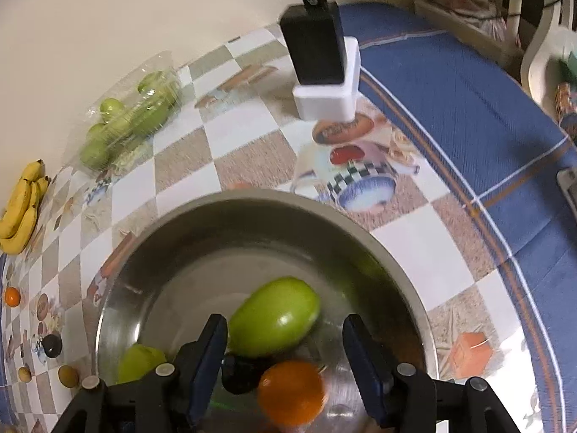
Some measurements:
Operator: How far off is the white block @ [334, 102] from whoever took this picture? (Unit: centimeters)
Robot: 17.6 centimeters
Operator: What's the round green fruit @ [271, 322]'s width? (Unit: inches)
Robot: 1.4 inches
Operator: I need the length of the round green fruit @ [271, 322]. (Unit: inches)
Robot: 2.2 inches
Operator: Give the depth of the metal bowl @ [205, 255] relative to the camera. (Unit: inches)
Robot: 7.2 inches
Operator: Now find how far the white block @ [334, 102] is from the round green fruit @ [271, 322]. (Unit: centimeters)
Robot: 16.7 centimeters
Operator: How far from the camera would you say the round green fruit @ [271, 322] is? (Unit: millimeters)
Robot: 130 millimeters
